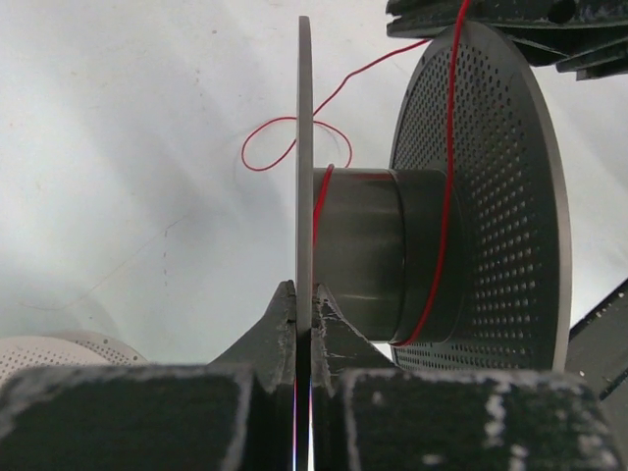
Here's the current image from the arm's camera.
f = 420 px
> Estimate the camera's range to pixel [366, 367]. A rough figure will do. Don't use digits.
seventy-nine millimetres
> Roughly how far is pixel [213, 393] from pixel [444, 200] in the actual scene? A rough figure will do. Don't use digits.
one hundred forty-eight millimetres
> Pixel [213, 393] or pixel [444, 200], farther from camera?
pixel [444, 200]
